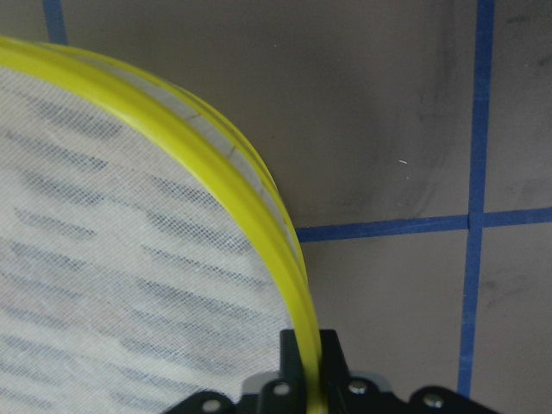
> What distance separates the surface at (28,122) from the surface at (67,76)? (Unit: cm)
about 4.9cm
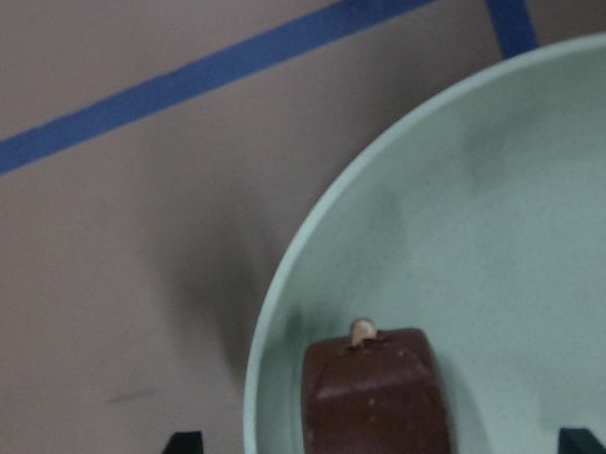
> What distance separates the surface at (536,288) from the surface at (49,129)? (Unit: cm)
about 15.3cm
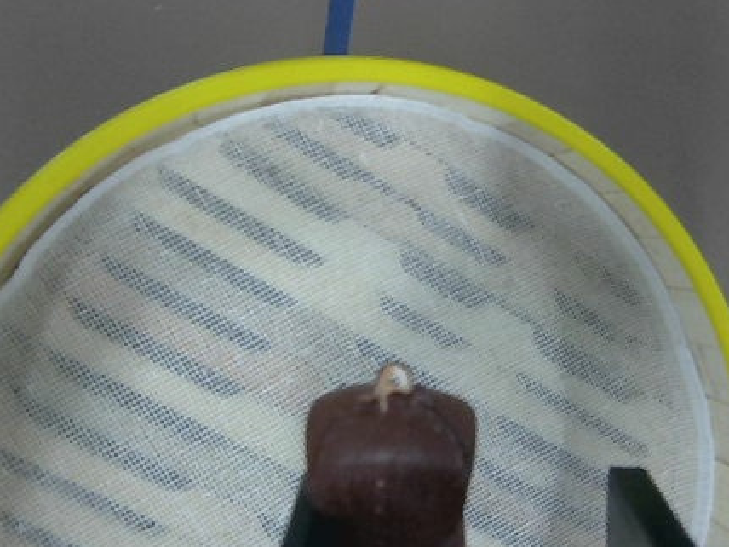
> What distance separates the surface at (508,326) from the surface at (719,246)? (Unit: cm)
about 16.3cm
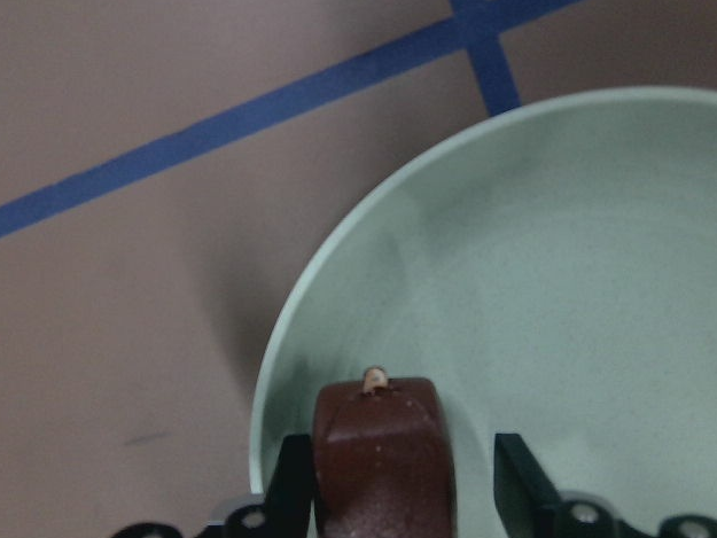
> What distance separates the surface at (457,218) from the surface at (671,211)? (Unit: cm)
about 6.0cm
